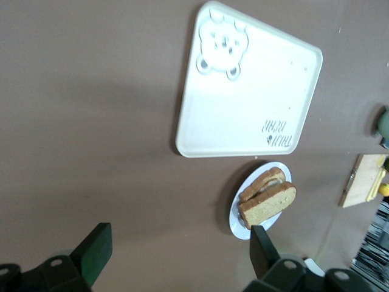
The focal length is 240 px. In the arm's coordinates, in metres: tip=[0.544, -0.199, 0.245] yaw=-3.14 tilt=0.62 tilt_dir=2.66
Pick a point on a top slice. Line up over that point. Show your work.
Top slice: pixel (270, 203)
Where the gripper would land: (102, 141)
Error right in the image ≈ 0.328 m
Error up in the image ≈ -0.200 m
Image right, in the arm's axes = (cos(yaw), sin(yaw)) = (cos(-3.14), sin(-3.14)) = (-1.000, -0.002)
Image up, in the arm's axes = (-sin(yaw), cos(yaw)) = (0.002, -1.000)
Move = error right * image right + error up * image up = 0.328 * (-1.000, -0.002) + (-0.200) * (0.002, -1.000) = (-0.328, 0.199) m
New position = tip + move = (0.544, -0.199) + (-0.328, 0.199) = (0.216, 0.000) m
Length of the move = sqrt((-0.328)^2 + 0.199^2) = 0.384 m
Lined up before the move (within 0.02 m)? 0.384 >= 0.02, so no
